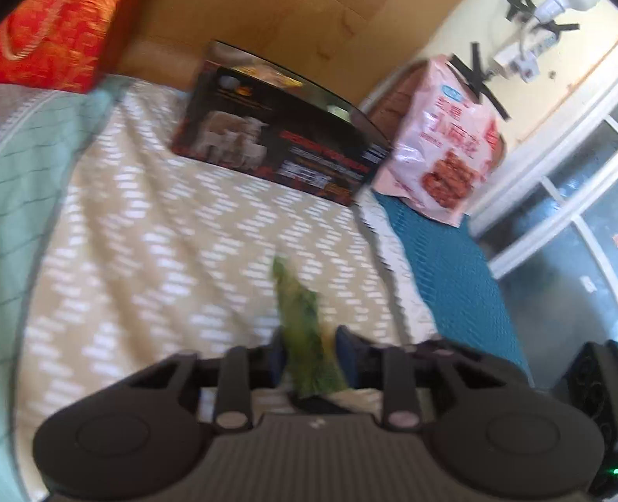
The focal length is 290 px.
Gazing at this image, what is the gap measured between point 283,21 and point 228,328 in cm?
35.9

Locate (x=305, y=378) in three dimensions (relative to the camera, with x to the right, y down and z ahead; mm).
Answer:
(-2, 65, 140)

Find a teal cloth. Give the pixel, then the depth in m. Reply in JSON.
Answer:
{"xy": [447, 277], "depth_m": 0.349}

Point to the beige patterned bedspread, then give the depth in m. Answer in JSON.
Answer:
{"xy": [174, 247], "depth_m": 0.157}

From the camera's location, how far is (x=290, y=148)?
0.794 feet

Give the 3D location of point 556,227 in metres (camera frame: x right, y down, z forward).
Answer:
(0.529, -0.059, 0.454)

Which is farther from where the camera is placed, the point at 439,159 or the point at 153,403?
the point at 439,159

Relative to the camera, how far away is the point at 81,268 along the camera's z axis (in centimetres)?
11.5

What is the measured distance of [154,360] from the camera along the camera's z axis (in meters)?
0.116

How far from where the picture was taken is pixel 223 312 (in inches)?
6.00

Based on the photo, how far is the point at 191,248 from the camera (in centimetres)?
16.8

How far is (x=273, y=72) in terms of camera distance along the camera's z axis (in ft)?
0.877

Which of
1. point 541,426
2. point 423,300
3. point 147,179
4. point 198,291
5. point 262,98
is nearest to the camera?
point 541,426

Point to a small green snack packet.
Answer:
[306,332]

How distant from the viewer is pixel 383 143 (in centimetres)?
26.3

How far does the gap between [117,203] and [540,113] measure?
0.796 meters

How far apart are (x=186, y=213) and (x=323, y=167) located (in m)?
0.140

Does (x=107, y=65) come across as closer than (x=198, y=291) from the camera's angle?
No

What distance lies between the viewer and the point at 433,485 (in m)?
0.035

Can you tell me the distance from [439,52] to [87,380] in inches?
21.66

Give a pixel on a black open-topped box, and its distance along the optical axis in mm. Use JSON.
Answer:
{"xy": [286, 153], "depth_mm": 246}

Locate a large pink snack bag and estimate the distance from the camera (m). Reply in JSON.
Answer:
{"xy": [442, 142], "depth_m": 0.359}
